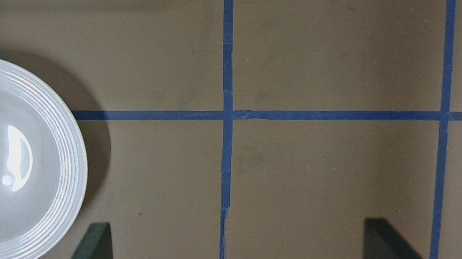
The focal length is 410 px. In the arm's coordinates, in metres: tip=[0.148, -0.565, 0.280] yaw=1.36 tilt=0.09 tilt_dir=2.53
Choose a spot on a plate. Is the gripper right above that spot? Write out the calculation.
Plate: pixel (3, 167)
Spot straight below the gripper: (207, 126)
Error right in the image ≈ -0.215 m
Error up in the image ≈ -0.037 m
Image right, in the arm's axes = (cos(yaw), sin(yaw)) = (cos(1.36), sin(1.36)) = (0.209, 0.978)
Image up, in the arm's axes = (-sin(yaw), cos(yaw)) = (-0.978, 0.209)
Move = error right × image right + error up × image up = -0.215 × (0.209, 0.978) + (-0.037) × (-0.978, 0.209) = (-0.009, -0.218) m
Goal = tip + move = (0.148, -0.565) + (-0.009, -0.218) = (0.139, -0.783) m
Length of the move = √((-0.009)² + (-0.218)²) = 0.218 m
Lined up (within 0.02 m)? 0.218 ≥ 0.02, so no
